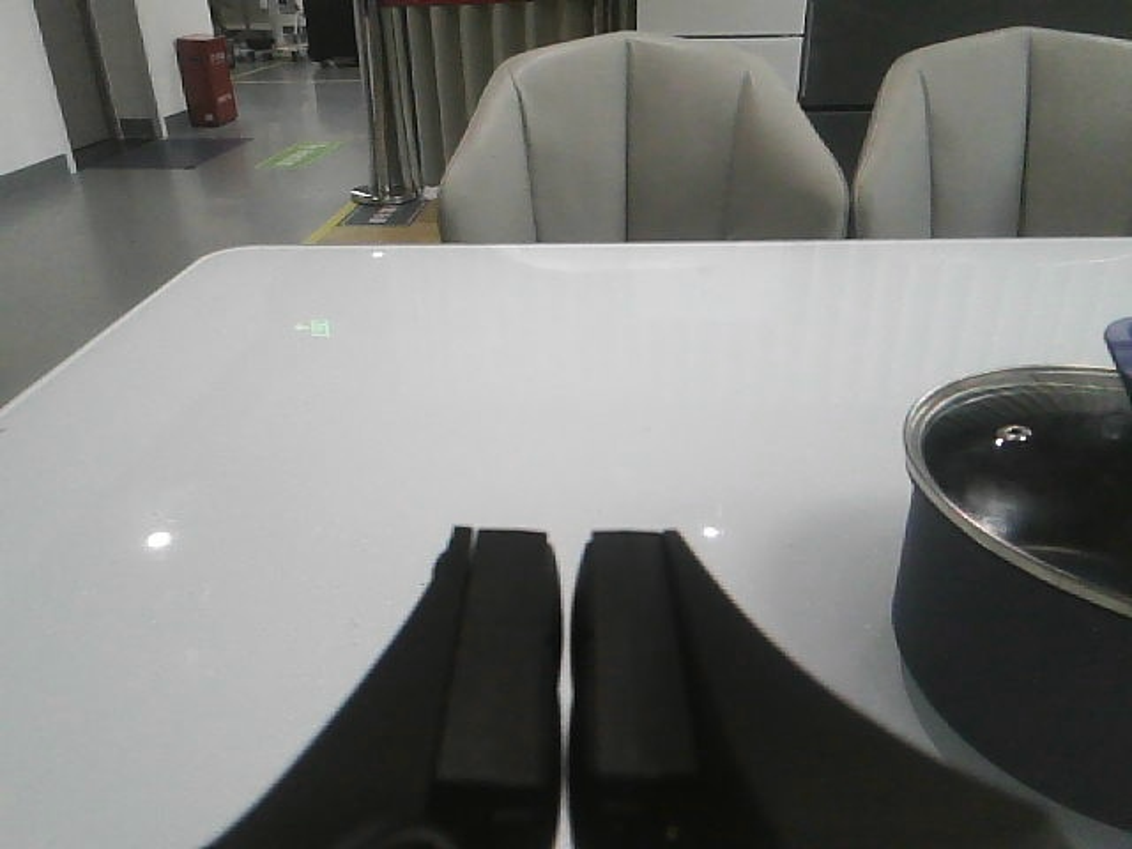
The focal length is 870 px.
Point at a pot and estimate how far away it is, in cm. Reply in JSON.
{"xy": [1012, 602], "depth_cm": 26.7}
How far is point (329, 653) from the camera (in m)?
0.358
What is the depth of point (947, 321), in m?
0.662
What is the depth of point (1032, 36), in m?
1.102
